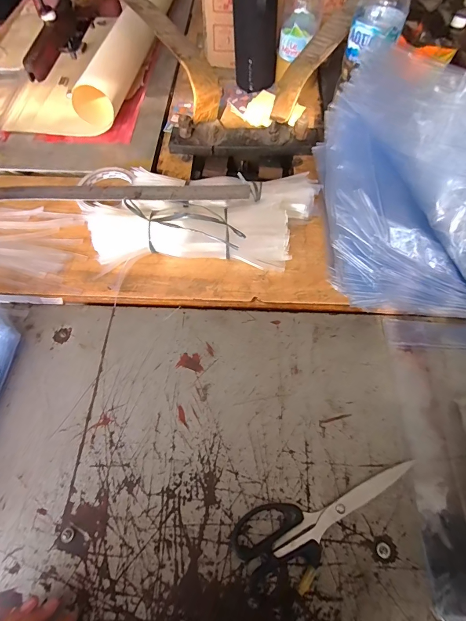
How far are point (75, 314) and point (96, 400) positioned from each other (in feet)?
0.403

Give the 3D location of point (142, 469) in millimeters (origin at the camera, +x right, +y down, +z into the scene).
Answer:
(-94, 165, 339)

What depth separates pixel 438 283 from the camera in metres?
0.374

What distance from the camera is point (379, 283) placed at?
0.362m

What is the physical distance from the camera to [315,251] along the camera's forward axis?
459 mm

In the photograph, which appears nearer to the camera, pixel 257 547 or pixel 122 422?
pixel 257 547

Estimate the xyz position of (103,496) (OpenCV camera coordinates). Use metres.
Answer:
(-0.129, 0.186, 0.327)

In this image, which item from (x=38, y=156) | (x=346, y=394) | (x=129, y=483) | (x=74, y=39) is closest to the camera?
(x=129, y=483)

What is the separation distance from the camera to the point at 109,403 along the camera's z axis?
0.371 m

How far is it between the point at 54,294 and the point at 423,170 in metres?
0.468

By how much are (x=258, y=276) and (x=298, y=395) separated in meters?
0.160

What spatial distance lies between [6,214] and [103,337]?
257 mm

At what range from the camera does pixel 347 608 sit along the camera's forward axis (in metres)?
0.285

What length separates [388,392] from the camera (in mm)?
371

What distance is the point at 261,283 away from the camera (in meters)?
0.430

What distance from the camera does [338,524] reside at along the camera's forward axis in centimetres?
31.4

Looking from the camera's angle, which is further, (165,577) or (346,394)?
(346,394)

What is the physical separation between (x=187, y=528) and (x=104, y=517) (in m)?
0.082

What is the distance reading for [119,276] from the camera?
41.8 centimetres

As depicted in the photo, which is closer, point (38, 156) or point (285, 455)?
point (285, 455)

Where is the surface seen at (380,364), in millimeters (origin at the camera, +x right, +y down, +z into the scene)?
(175, 64, 388)

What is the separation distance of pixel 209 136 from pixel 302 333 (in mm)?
370

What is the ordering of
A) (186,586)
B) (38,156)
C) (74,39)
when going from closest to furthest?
(186,586) → (38,156) → (74,39)
